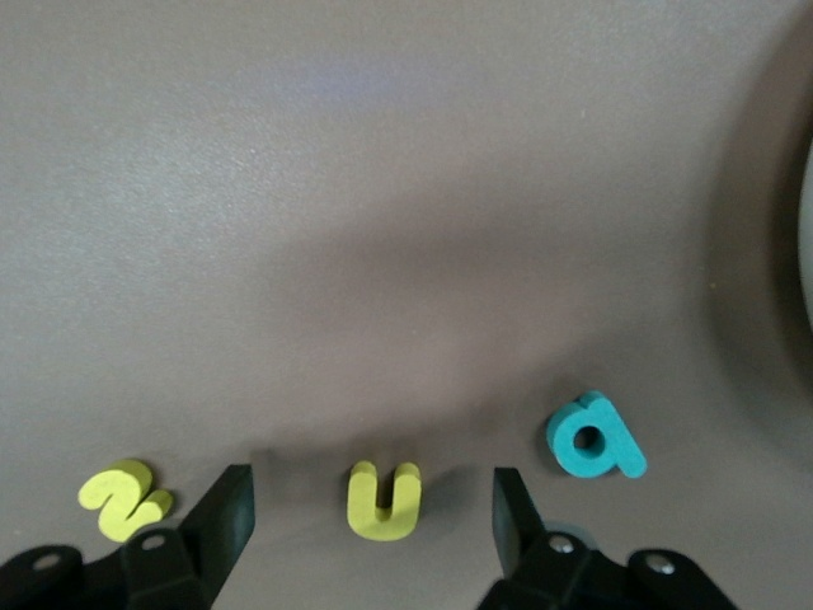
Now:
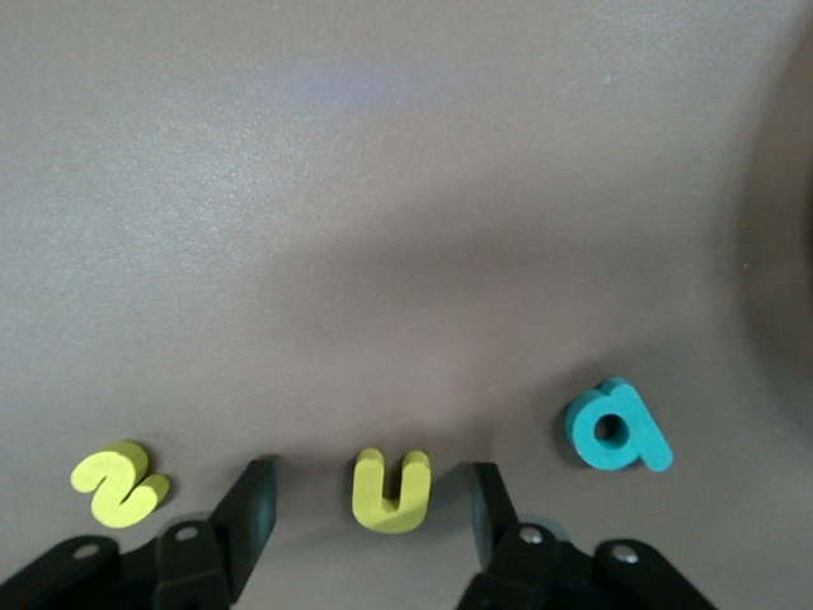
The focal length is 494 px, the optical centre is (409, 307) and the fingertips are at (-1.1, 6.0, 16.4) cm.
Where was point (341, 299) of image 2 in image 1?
[334, 293]
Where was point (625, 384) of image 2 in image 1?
[602, 397]
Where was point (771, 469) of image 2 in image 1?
[737, 472]
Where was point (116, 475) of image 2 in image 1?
[122, 493]
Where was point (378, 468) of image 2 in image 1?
[372, 479]
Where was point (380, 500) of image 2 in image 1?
[373, 509]
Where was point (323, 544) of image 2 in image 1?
[318, 551]
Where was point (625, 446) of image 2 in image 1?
[602, 455]
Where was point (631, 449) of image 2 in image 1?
[608, 457]
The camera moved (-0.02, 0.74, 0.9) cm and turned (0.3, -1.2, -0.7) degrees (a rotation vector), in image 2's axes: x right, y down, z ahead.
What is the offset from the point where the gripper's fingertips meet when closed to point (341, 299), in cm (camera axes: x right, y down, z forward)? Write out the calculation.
Same point in image 1: (334, 293)
Lens distortion: small
Corrected for the turn = (334, 293) rotated by (-0.3, 1.2, 0.7) degrees = (345, 295)
Shift in x = 345 - 341 = 4 px, too small to triangulate
Depth ≈ 14.6 cm
Right of the camera = (x - centre x) × depth / focal length = (341 - 409) × 14.6 / 494 = -2.0 cm
Down from the camera = (y - centre y) × depth / focal length = (299 - 307) × 14.6 / 494 = -0.2 cm
Offset = (right, down, depth) - fingertips = (-2.0, -0.2, 14.6) - (-1.1, 6.0, 16.4) = (-0.9, -6.2, -1.8) cm
Would closing now pinch that exact spot? no
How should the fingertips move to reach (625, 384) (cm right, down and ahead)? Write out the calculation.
Same point in image 1: (602, 397)
Lens distortion: small
Corrected for the turn = (602, 397) rotated by (-0.3, 1.2, 0.7) degrees = (613, 403)
Shift in y = 403 - 384 = 19 px
Pixels from centre = 403 - 307 = 96 px
Depth = (focal length × move down - pixels from centre × move ahead) / shift = (494 × 0.74 - 96 × 0.9) / 19 = (365.56 - 86.4) / 19 = 279.16 / 19 = 14.7 cm
Right of the camera = (x - centre x) × depth / focal length = (625 - 409) × 14.7 / 494 = 6.4 cm
Down from the camera = (y - centre y) × depth / focal length = (384 - 307) × 14.7 / 494 = 2.3 cm
Offset = (right, down, depth) - fingertips = (6.4, 2.3, 14.7) - (-1.1, 6.0, 16.4) = (7.5, -3.7, -1.7) cm
Would closing now pinch that exact spot? no
